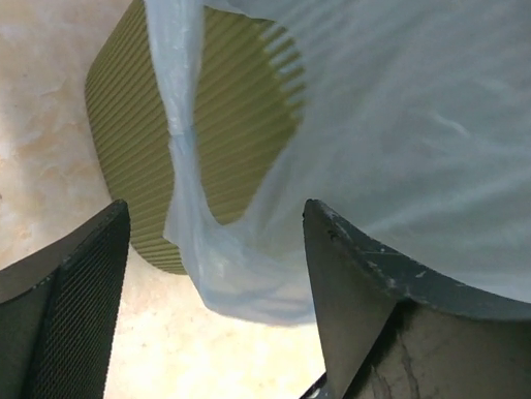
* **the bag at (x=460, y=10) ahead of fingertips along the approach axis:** 0.028 meters
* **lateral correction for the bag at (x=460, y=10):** right
